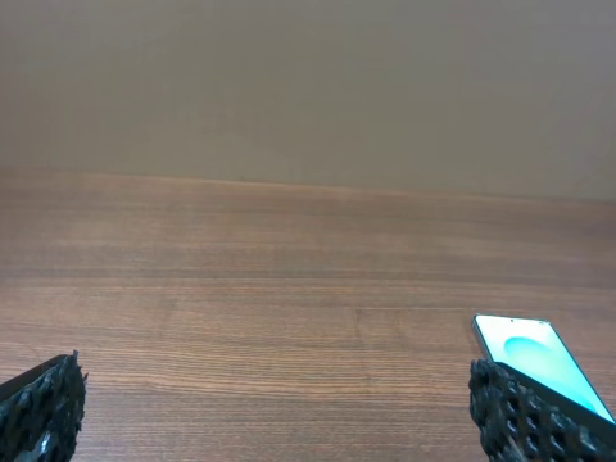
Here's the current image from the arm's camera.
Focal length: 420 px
Query: Looking at this frame, should the TCP go left to align with the phone?
Result: Nope
Query: How far must I push the gripper forward so the fingertips line up with the phone in millimetres? Roughly is fine. Use a full sentence.
Result: The fingertips would draw even with the phone after a forward move of 201mm.
